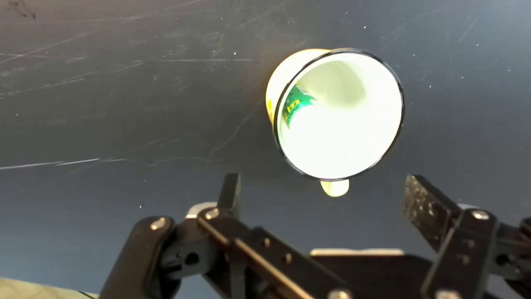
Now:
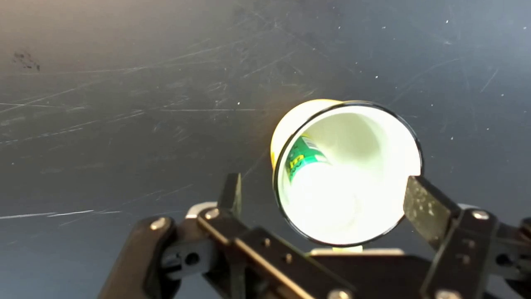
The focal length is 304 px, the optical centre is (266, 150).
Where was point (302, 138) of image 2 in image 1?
[296, 86]
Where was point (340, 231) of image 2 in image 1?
[331, 166]
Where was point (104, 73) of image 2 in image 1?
[102, 22]
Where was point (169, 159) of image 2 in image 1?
[170, 108]
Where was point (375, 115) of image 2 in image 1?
[363, 62]
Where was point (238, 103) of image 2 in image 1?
[234, 53]
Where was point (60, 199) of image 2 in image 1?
[67, 148]
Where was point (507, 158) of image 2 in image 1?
[478, 104]
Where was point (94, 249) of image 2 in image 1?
[103, 194]
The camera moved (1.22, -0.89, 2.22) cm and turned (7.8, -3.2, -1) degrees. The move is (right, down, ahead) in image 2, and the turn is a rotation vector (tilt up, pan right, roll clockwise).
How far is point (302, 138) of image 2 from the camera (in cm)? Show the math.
In image 1: (296, 86)
Lens distortion: small
Corrected for the turn = (296, 86) rotated by (-7.8, 3.2, 1) degrees = (313, 129)
Parallax in x = 313 - 302 = 11 px
Pixels from centre = 313 - 266 = 47 px
Depth = (focal length * move right - pixels from centre * move ahead) / parallax = (304 * 1.22 - 47 * 2.22) / 11 = (370.88 - 104.34) / 11 = 266.54 / 11 = 24.2 cm
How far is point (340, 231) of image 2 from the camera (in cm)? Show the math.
In image 1: (331, 166)
Lens distortion: small
Corrected for the turn = (331, 166) rotated by (-7.8, 3.2, 1) degrees = (350, 210)
Parallax in y = 210 - 231 = -21 px
Pixels from centre = 210 - 150 = 60 px
Depth = (focal length * move down - pixels from centre * move ahead) / parallax = (304 * (-0.89) - 60 * 2.22) / (-21) = (-270.56 - 133.2) / (-21) = -403.76 / (-21) = 19.2 cm
